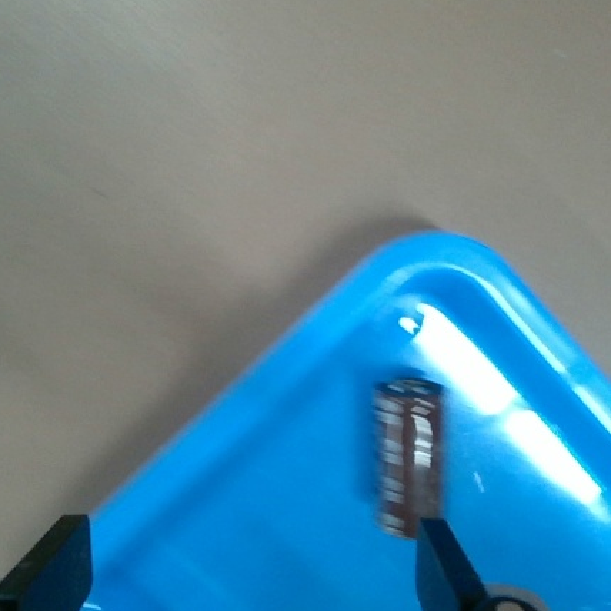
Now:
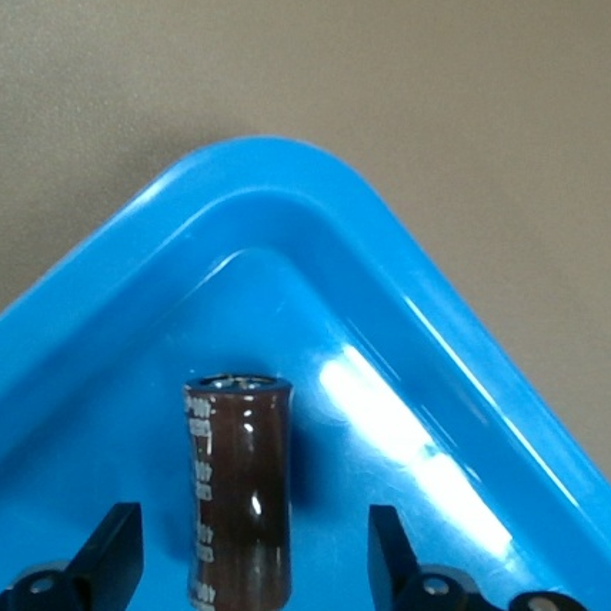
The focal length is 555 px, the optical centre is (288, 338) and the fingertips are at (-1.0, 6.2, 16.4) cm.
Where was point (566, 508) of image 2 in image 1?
out of view
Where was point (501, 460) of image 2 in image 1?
[590, 435]
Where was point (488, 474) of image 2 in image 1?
[580, 445]
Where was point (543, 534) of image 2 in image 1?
out of view
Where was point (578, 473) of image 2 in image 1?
out of view
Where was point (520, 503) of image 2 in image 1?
[605, 466]
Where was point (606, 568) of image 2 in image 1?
out of view
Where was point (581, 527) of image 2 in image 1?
out of view
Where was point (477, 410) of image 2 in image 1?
[572, 402]
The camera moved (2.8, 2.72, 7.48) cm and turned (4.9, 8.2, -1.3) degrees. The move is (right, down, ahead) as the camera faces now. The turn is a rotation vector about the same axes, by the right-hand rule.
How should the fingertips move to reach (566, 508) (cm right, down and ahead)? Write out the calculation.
Same point in image 1: out of view, so can't triangulate
Estimated depth ≈ 15.0 cm
Right of the camera = (x - centre x) · depth / focal length = (566 - 288) · 15.0 / 555 = 7.5 cm
Down from the camera = (y - centre y) · depth / focal length = (508 - 338) · 15.0 / 555 = 4.6 cm
From the fingertips = (right, down, depth) - fingertips = (7.5, 4.6, 15.0) - (-1.0, 6.2, 16.4) = (8.5, -1.6, -1.4) cm
Would the fingertips close on that exact spot? no
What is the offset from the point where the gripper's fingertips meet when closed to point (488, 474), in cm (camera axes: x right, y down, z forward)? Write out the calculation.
Same point in image 1: (580, 445)
Lens distortion: small, but the point shifts too little to triangulate reliably
Estimated depth ≈ 17.0 cm
Right of the camera = (x - centre x) · depth / focal length = (488 - 288) · 17.0 / 555 = 6.1 cm
Down from the camera = (y - centre y) · depth / focal length = (474 - 338) · 17.0 / 555 = 4.2 cm
From the fingertips = (right, down, depth) - fingertips = (6.1, 4.2, 17.0) - (-1.0, 6.2, 16.4) = (7.1, -2.0, 0.6) cm
Would the fingertips close on that exact spot? no
